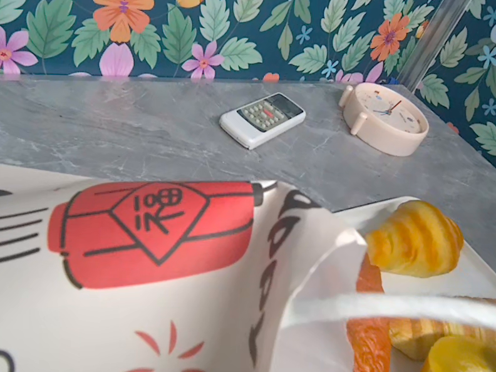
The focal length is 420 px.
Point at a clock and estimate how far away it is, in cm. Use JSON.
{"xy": [382, 116], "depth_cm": 62.0}
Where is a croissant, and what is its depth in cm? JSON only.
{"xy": [415, 243], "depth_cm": 41.2}
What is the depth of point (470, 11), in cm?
77.0
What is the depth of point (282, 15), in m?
0.614
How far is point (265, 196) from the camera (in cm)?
14.4
